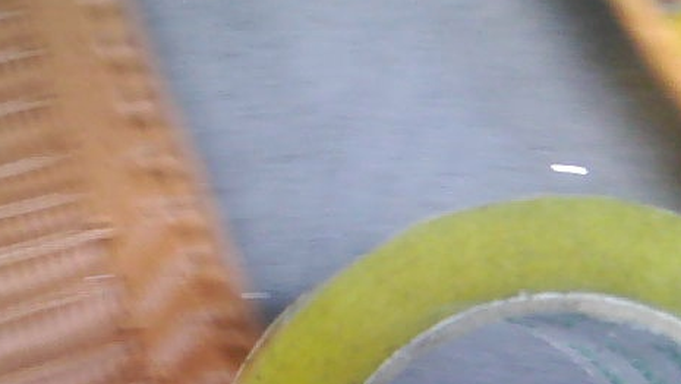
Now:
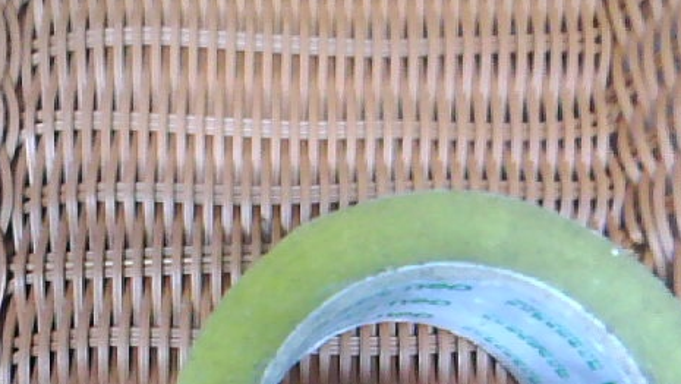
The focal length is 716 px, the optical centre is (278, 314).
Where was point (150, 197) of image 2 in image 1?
out of view
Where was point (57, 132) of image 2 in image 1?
out of view
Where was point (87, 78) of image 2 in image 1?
out of view
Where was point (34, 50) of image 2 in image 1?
out of view
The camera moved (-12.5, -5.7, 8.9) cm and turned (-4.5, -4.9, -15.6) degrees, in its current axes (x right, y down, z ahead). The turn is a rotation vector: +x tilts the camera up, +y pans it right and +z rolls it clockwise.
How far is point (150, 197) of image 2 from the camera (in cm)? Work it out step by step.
In image 1: out of view, so can't triangulate
Estimated depth: about 20.2 cm
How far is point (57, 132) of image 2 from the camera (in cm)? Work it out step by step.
In image 1: out of view, so can't triangulate
Estimated depth: about 20.6 cm
